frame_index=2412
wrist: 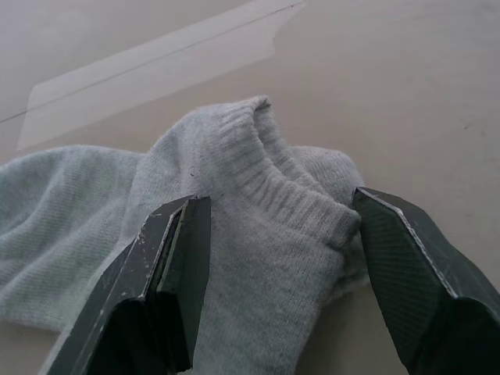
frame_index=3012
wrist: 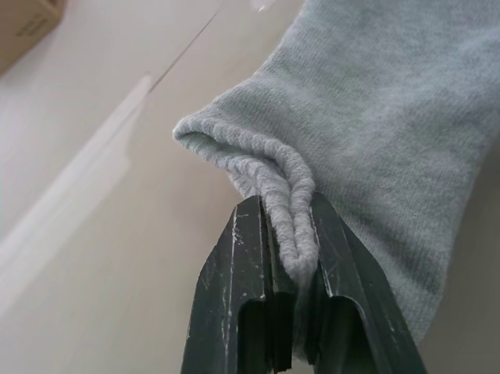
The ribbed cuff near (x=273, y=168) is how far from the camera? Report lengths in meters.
It's 0.09 metres away.
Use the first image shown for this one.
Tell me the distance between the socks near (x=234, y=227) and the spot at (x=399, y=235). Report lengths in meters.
Just about 0.05 metres.
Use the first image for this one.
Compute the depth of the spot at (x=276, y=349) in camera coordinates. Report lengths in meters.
0.08 metres or so.
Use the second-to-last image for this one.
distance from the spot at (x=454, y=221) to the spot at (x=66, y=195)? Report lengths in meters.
My estimate is 0.14 metres.
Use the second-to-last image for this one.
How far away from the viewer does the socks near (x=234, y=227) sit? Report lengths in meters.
Depth: 0.10 metres.
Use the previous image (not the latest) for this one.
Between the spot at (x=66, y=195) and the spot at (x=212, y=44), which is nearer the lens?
The spot at (x=66, y=195).
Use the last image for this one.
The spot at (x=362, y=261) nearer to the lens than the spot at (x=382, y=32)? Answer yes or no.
yes
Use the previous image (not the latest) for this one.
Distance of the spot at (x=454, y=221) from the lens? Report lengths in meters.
That's 0.10 metres.
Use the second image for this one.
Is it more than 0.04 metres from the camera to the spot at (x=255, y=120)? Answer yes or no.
yes
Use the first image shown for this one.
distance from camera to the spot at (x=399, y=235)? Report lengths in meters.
Roughly 0.07 metres from the viewpoint.
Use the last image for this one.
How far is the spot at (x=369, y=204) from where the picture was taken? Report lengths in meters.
Maybe 0.09 metres.
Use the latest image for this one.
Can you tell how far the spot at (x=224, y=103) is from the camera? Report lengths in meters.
That's 0.10 metres.
